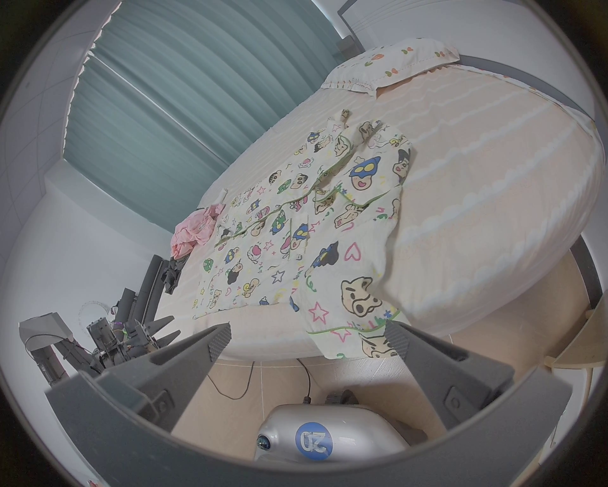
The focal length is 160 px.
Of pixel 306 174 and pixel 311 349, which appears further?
pixel 306 174

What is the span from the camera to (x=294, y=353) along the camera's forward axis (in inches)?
9.56

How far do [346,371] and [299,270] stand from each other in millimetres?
498

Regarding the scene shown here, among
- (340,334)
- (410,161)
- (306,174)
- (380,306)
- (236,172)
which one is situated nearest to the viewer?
(380,306)

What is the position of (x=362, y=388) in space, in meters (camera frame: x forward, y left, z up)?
(0.414, -0.193, -0.478)

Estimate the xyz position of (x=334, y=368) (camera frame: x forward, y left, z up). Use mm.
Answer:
(506, -112, -455)

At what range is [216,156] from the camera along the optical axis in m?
1.508

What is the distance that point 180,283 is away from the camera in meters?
0.649

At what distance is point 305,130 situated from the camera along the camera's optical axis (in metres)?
0.558

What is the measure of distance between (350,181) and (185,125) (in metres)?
1.910

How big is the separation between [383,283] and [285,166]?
418 mm

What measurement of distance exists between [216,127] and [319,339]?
1.877 meters

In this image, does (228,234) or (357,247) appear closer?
(357,247)

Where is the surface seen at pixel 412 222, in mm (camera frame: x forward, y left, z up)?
(172, -130, 26)

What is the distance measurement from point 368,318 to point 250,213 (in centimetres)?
42.7

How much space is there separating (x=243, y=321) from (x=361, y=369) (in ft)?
1.494

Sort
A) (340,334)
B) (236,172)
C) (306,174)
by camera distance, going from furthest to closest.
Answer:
1. (236,172)
2. (306,174)
3. (340,334)

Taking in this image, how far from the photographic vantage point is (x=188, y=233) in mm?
642

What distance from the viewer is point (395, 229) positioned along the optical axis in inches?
7.25

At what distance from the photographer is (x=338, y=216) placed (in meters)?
0.238

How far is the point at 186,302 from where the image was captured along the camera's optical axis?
0.488 meters

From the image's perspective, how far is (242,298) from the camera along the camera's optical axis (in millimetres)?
279
